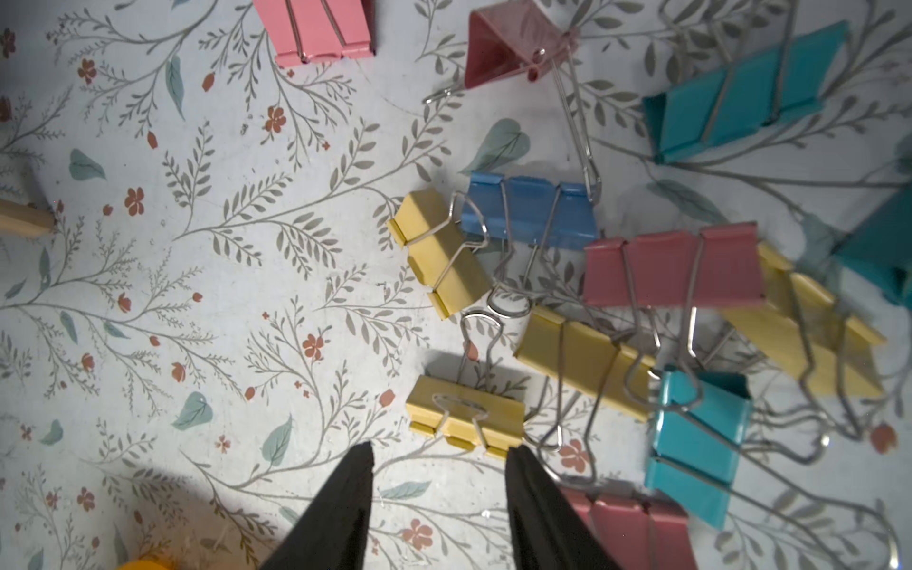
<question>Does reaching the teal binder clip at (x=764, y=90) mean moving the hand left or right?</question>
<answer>right</answer>
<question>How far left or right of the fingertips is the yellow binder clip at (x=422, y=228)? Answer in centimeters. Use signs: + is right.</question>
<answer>-0.9</answer>
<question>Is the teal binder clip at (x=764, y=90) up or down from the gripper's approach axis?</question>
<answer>up</answer>
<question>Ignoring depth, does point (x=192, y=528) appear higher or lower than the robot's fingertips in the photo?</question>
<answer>lower</answer>
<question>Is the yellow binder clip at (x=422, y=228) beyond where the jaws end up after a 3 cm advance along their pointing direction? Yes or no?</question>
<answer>yes</answer>
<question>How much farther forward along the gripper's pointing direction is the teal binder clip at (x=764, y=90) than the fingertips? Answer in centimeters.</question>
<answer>6.1</answer>
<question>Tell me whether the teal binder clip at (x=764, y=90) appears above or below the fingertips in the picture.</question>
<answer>above</answer>
